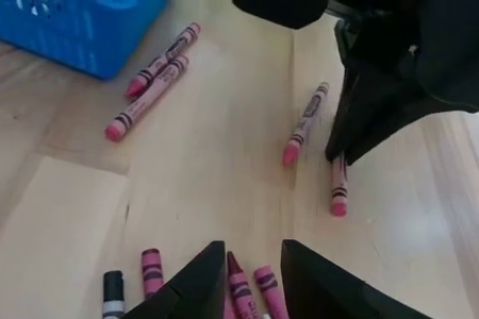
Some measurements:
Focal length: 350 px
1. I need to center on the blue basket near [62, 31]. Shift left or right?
left
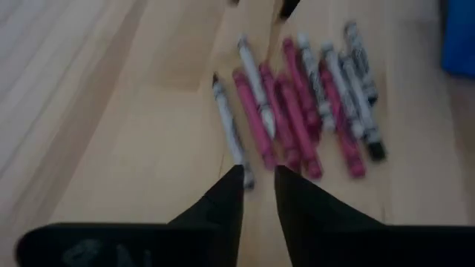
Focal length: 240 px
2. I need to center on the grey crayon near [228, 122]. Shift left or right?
left
